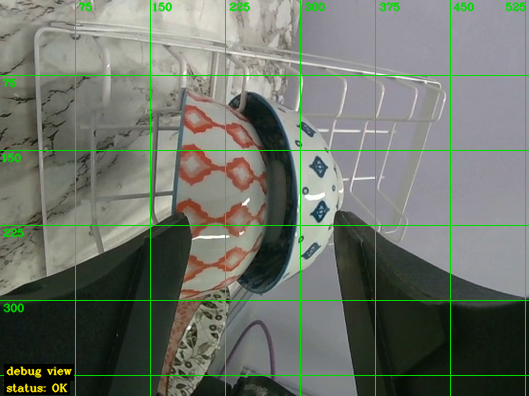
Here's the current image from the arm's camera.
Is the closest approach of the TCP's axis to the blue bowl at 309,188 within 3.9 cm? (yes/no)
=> Yes.
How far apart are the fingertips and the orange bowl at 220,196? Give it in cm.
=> 2.2 cm.
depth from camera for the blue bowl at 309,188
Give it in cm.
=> 18.1 cm.
